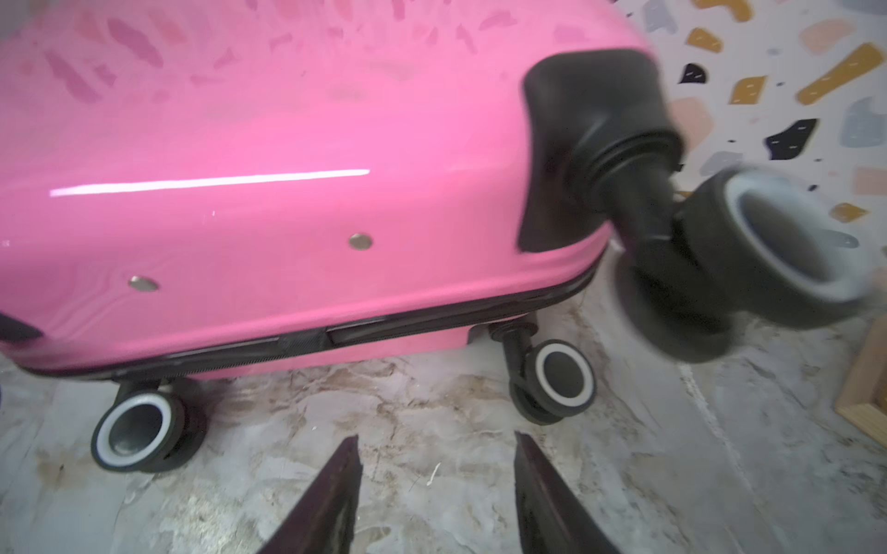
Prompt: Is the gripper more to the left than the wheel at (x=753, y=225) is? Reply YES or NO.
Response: YES

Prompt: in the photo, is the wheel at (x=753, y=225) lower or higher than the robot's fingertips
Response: higher

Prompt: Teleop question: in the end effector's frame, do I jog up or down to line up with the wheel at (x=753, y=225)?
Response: up

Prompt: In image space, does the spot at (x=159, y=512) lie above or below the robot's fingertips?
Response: below

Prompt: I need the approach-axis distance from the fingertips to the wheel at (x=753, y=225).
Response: 2.9 centimetres

